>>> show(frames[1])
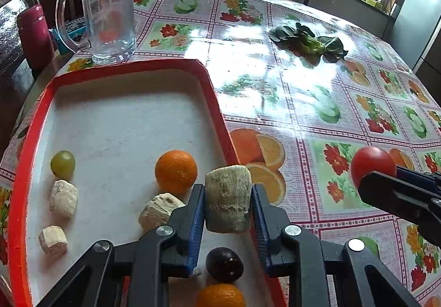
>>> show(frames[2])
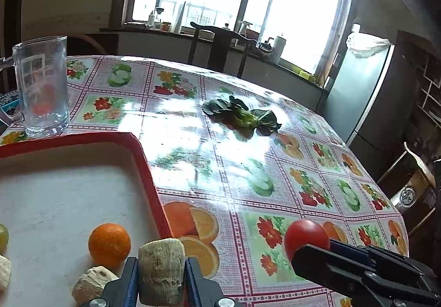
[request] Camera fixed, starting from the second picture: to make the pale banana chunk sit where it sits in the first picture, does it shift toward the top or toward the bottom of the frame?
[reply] Toward the top
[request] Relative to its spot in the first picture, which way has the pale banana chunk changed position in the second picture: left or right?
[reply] Left
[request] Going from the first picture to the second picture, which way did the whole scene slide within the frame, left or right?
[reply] Left
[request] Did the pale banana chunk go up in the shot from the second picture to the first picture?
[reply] Yes
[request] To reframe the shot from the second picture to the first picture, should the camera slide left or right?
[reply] Left
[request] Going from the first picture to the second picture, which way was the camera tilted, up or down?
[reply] Up
